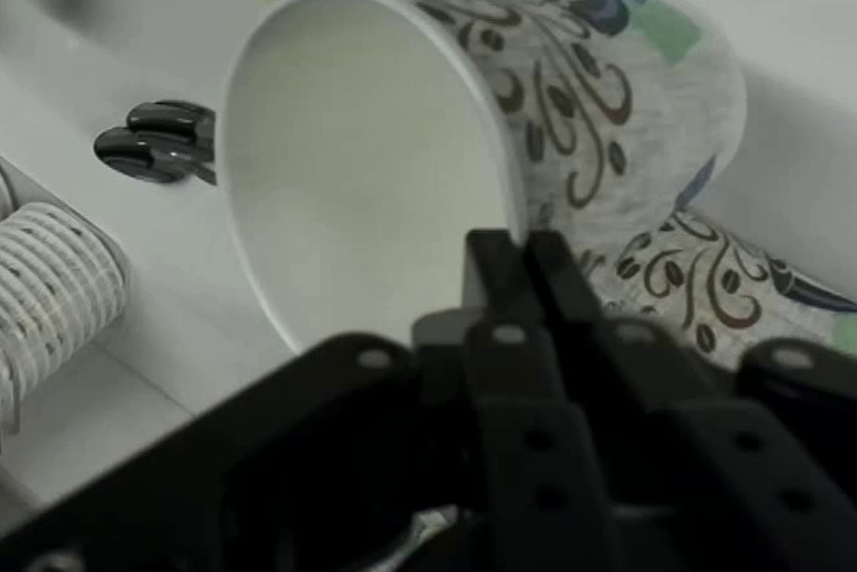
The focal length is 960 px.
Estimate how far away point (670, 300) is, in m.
0.315
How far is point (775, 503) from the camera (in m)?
0.087
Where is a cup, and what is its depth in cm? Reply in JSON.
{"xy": [554, 108], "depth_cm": 18.5}
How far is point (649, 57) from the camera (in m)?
0.219
